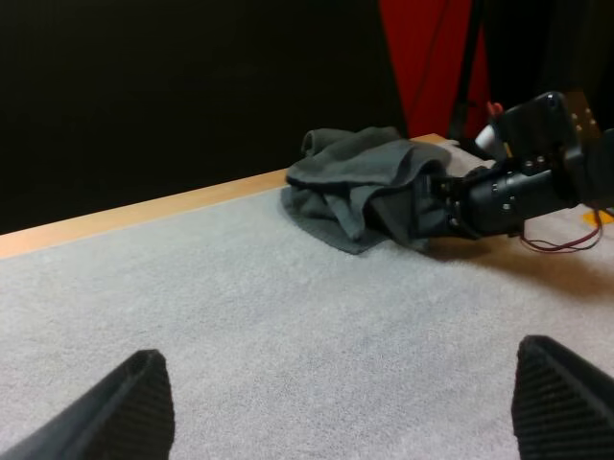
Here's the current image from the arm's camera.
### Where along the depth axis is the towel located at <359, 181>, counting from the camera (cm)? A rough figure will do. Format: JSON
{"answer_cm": 69}

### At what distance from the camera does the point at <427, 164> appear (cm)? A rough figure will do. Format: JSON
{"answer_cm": 70}

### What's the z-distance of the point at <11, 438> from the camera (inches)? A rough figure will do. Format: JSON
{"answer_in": 18}

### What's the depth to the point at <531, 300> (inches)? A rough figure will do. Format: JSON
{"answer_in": 24}

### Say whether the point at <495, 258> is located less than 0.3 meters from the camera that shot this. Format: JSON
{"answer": false}

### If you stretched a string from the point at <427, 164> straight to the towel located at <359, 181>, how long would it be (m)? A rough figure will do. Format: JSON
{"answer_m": 0.08}

